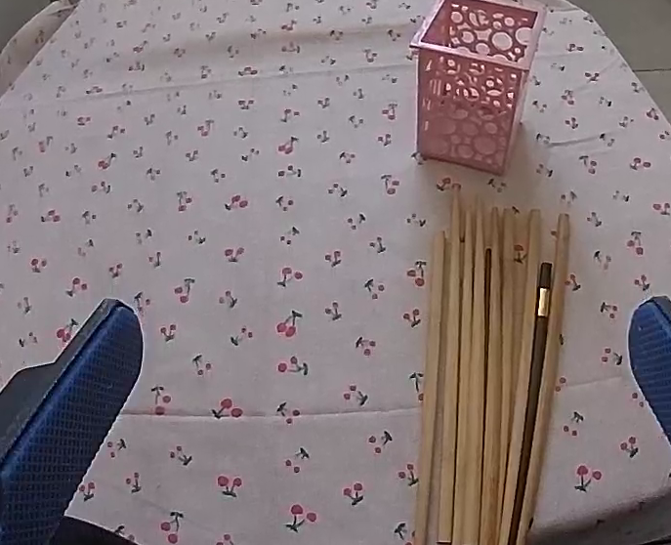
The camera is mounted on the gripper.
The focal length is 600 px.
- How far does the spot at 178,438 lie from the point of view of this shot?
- 333mm
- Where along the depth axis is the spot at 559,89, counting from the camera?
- 468mm
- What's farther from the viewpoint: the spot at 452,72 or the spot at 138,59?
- the spot at 138,59
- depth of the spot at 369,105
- 475mm
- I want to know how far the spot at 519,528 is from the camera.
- 283mm
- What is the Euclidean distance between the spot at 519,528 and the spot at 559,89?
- 356mm
